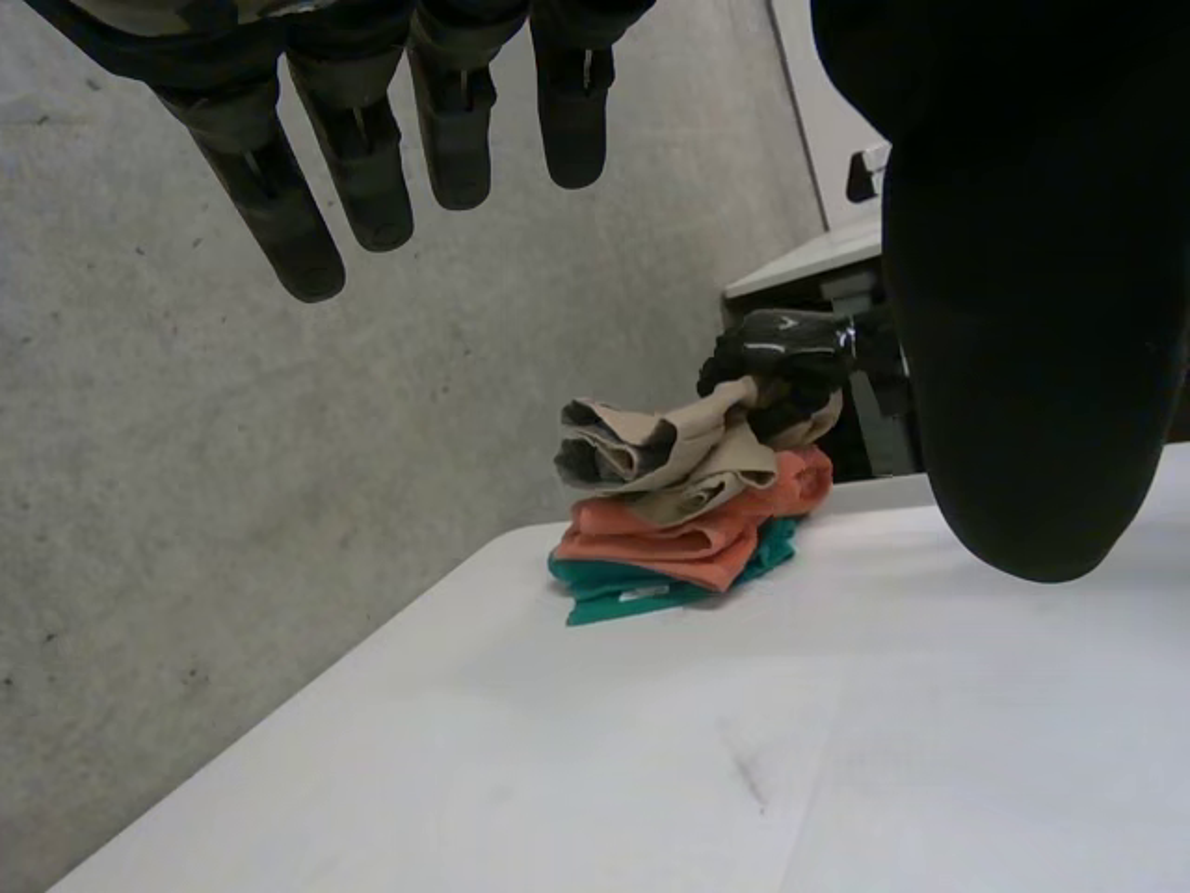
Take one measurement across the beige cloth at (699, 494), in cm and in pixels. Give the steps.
True span ≈ 10.3 cm
Edges: (661, 527), (759, 443)
Span in the image = √((759 − 661)² + (527 − 443)²) = 129 px
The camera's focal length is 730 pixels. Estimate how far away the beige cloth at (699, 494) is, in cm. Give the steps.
Distance = focal length × true span / span in the image = 730 × 10.3 / 129 = 58.3 cm
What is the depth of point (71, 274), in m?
0.618
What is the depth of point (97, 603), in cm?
60.0
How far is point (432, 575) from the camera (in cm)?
90.1
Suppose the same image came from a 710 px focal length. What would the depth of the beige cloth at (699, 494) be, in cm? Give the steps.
Distance = focal length × true span / span in the image = 710 × 10.3 / 129 = 56.7 cm
